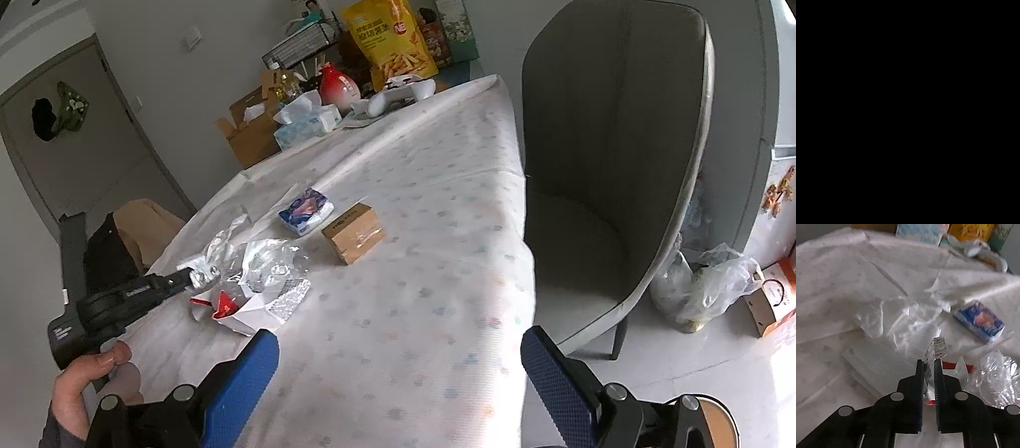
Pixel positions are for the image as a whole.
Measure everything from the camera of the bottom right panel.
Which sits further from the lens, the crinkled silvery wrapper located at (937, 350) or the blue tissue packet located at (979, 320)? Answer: The blue tissue packet, I'd say.
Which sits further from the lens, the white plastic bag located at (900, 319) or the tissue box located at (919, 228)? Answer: The tissue box, I'd say.
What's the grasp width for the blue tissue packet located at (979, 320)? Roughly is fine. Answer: Maybe 0.07 meters.
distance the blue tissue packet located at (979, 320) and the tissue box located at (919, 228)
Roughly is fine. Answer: About 0.35 meters.
